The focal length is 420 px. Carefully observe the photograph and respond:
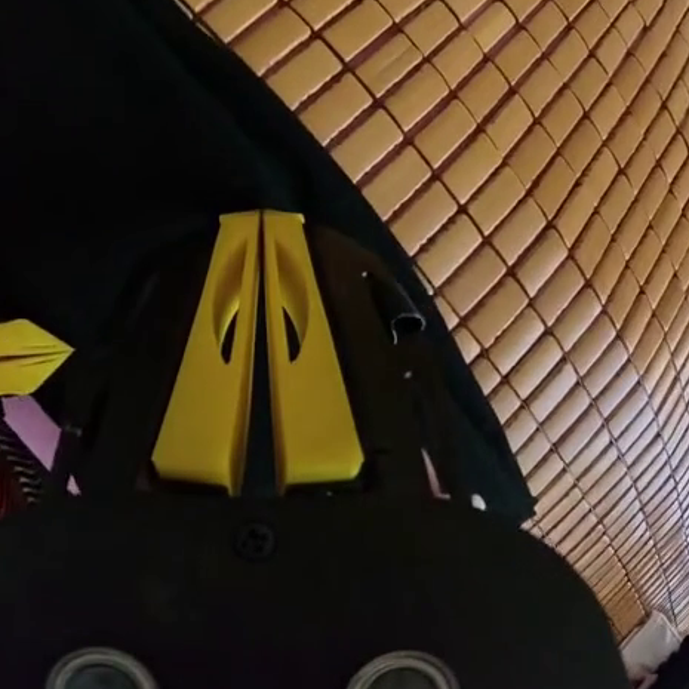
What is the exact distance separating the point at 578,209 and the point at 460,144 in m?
0.11

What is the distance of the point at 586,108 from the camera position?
0.814 ft

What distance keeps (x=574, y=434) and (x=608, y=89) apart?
0.851ft

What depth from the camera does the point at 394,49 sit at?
0.657 feet

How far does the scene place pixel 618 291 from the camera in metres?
0.29

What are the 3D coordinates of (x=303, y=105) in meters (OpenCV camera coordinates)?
(-0.019, -0.126, 0.197)

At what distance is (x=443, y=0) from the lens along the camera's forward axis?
202mm

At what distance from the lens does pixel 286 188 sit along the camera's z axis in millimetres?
201

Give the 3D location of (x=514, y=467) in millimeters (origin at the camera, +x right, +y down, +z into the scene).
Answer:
(124, 93, 296)

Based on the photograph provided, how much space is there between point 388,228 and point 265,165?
0.08 metres

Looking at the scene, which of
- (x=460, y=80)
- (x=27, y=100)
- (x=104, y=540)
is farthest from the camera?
(x=460, y=80)

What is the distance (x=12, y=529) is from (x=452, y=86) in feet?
0.90

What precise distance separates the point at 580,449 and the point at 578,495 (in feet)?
0.17

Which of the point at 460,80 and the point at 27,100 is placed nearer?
the point at 27,100

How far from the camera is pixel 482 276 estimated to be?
0.26 m

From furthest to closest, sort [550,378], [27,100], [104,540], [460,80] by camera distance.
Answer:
[550,378], [460,80], [27,100], [104,540]

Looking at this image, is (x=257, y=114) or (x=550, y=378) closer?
(x=257, y=114)

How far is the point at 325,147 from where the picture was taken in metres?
0.21

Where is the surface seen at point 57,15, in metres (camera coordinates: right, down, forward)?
(-0.153, -0.170, 0.137)

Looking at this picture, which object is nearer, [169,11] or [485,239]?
[169,11]

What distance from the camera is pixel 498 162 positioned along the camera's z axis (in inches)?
9.37

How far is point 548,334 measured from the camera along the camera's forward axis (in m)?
0.28

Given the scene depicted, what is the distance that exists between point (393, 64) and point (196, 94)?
0.381 ft
